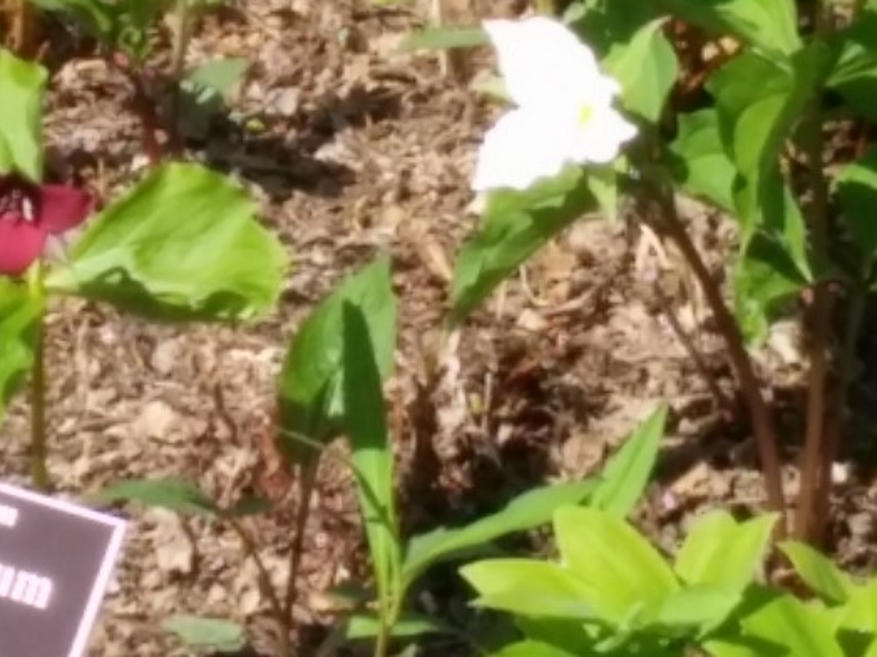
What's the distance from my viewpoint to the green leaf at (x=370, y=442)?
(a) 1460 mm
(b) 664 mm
a
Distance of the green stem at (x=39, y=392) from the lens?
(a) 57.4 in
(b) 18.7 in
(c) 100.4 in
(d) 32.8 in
a
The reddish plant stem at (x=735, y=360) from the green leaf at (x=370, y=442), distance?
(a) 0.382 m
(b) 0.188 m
b
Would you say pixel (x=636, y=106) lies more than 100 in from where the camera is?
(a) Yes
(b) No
b
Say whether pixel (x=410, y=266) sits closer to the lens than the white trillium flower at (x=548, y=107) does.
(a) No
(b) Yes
a
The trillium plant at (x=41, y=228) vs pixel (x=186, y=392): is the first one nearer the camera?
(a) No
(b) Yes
b
